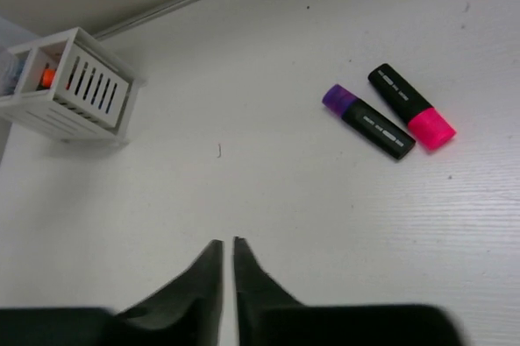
Prompt: you're the gripper. is the pink cap at pixel (431,129) less than 200 mm from your fingertips?
A) No
B) Yes
Response: A) No

Prompt: How far is the fingertip position from the white slotted organiser at pixel (90,89)?
A) 418 mm
B) 118 mm
C) 222 mm
D) 63 mm
Response: A) 418 mm

Prompt: Please find the distance between the purple cap at pixel (339,99) and the gripper's fingertips.
A) 138 mm
B) 72 mm
C) 38 mm
D) 265 mm
Response: D) 265 mm

